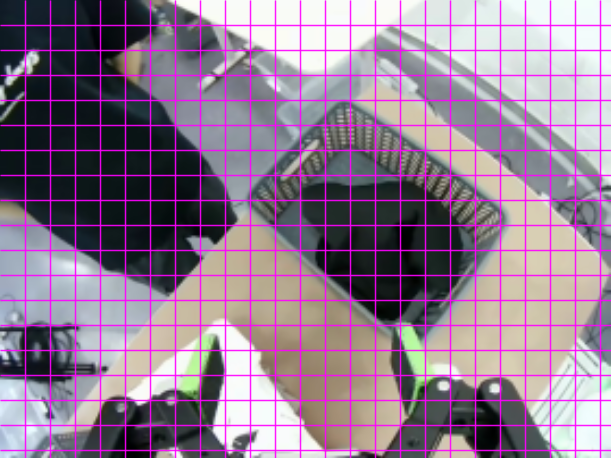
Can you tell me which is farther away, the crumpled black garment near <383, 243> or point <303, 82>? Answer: Point <303, 82>
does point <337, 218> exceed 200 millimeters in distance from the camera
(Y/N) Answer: Y
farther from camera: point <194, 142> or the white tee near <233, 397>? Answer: Point <194, 142>
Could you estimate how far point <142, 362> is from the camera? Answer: Around 545 millimeters
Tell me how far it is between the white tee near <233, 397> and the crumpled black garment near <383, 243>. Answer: Around 253 millimeters
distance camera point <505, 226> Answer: Around 391 millimeters
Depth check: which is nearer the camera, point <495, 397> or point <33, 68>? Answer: Point <495, 397>
